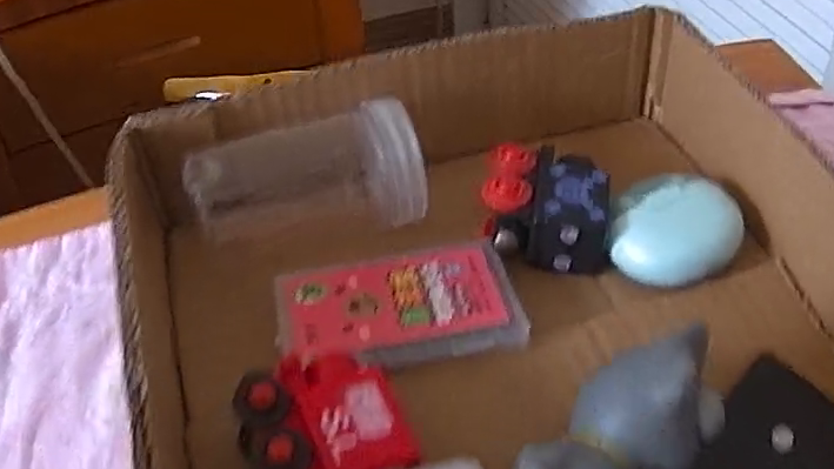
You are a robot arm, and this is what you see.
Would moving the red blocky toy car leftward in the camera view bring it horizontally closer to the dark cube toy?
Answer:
no
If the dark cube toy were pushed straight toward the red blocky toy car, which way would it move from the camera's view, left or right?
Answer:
left
